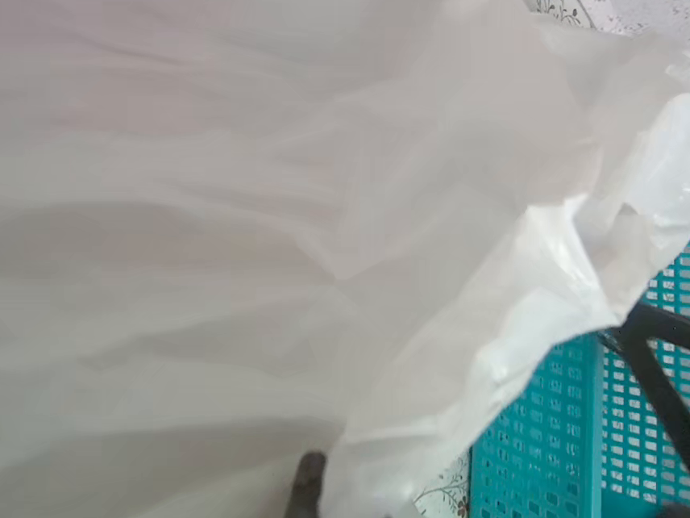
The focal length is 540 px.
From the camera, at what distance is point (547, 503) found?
34.7 cm

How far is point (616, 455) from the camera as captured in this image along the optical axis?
489mm

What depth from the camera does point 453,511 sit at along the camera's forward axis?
385 millimetres

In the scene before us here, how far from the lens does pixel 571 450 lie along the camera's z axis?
0.33m

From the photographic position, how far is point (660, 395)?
208mm
